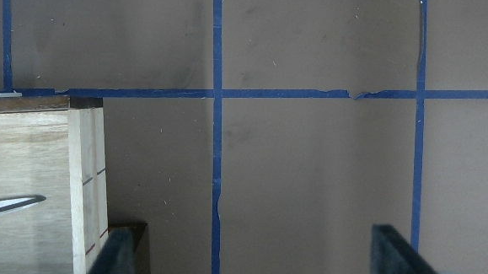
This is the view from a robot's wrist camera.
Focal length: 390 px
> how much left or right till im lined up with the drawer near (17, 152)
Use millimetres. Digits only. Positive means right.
-191
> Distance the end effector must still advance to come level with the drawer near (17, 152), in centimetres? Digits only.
17.8
